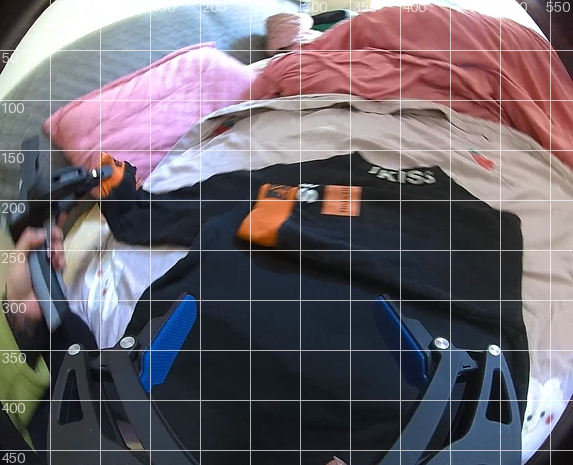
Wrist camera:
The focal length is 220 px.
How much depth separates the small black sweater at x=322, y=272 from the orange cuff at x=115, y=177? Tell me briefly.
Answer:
Looks like 39 mm.
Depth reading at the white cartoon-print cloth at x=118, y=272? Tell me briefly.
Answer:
Depth: 253 mm.
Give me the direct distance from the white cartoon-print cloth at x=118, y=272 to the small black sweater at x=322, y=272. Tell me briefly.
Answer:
Around 286 mm.
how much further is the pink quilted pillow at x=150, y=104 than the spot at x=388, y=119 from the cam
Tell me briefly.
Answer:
Roughly 60 mm farther from the camera.
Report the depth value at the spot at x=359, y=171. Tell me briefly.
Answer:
282 mm from the camera.
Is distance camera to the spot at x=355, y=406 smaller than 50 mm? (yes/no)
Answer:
no
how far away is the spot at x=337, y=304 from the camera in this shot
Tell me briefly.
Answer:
Maybe 176 mm.
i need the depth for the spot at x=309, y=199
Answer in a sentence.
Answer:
It's 262 mm away.
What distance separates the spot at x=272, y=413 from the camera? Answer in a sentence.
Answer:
I'd say 121 mm.
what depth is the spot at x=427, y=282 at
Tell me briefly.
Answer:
Roughly 169 mm from the viewpoint.
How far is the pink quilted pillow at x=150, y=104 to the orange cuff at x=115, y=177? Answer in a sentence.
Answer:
They're about 374 mm apart.
